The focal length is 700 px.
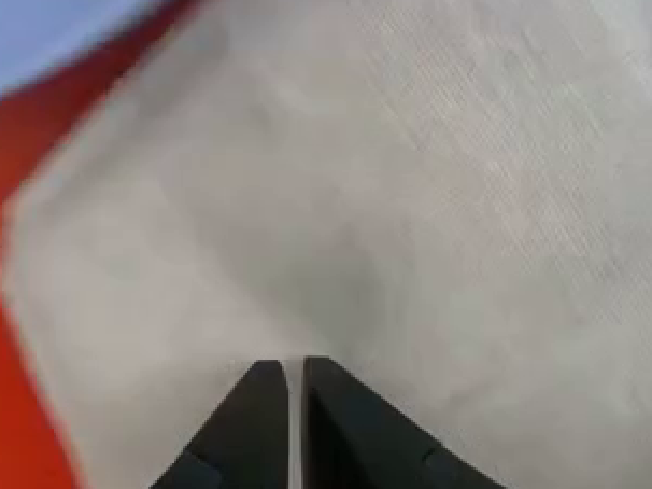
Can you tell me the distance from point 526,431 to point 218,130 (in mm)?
68

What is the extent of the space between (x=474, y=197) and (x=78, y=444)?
0.303ft

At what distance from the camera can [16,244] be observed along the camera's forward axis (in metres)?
0.134

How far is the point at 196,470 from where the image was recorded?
6.7 centimetres

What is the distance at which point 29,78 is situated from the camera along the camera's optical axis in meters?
0.096

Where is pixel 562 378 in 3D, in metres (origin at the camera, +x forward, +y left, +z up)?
(0.106, -0.034, -0.019)

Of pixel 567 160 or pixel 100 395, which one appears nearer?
pixel 567 160

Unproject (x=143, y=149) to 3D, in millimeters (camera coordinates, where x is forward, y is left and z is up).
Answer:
(122, 33, 17)

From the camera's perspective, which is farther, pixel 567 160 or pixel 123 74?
pixel 123 74

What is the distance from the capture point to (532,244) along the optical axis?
0.343ft

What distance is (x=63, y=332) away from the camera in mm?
132

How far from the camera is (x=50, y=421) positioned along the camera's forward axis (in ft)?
0.505

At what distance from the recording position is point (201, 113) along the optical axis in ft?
0.386

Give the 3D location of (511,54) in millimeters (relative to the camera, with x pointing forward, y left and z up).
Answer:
(102, -25, 26)

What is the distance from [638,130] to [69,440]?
0.117 metres

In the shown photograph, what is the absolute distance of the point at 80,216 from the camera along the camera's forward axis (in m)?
0.128

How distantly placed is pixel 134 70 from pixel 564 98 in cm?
7.0

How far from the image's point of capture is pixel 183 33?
0.383 feet

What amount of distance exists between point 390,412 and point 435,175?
0.126ft

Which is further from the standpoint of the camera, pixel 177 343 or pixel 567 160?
pixel 177 343
